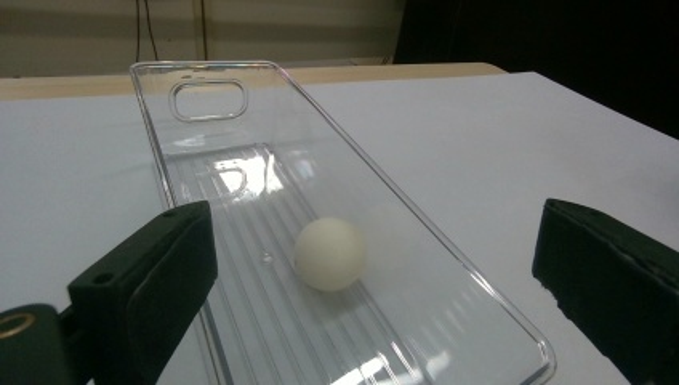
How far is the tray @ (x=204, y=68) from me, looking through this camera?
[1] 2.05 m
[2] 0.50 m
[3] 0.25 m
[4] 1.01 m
3
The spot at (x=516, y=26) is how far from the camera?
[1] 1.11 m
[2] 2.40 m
1
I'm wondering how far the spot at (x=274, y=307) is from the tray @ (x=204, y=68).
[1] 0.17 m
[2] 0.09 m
1
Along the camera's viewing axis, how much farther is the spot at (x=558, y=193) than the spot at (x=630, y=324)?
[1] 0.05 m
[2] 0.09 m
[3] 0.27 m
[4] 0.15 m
3
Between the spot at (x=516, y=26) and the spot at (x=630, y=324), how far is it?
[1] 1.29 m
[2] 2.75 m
1
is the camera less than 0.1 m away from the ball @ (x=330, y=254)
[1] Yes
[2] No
2
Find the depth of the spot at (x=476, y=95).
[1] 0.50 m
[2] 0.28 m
1
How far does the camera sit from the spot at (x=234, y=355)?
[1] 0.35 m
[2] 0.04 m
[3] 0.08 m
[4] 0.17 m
4
